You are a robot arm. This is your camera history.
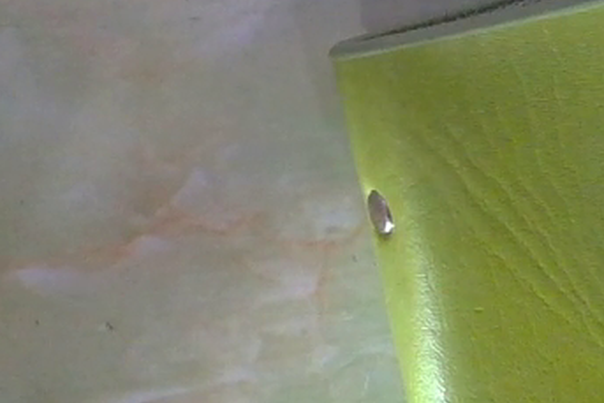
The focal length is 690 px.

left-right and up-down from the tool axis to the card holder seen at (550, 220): Right 35 mm / up 18 mm
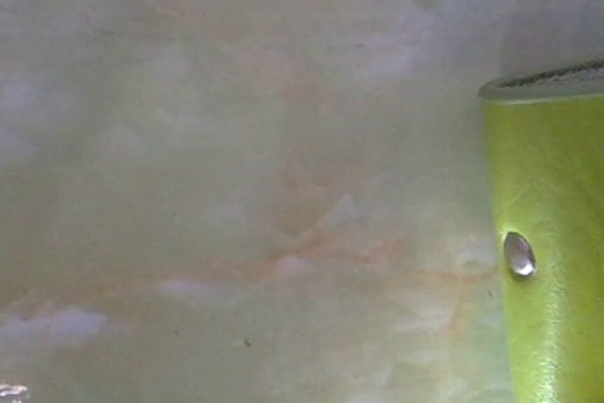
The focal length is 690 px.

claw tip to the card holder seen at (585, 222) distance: 43 mm
